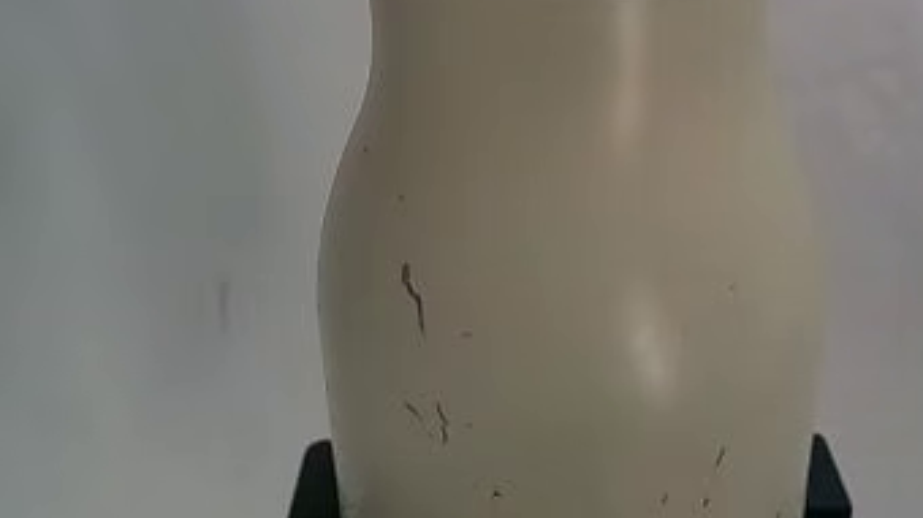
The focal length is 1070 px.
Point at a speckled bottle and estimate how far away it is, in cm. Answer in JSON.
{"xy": [574, 277], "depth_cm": 12.0}
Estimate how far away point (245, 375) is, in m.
0.38
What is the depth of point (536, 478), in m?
0.13
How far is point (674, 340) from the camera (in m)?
0.12
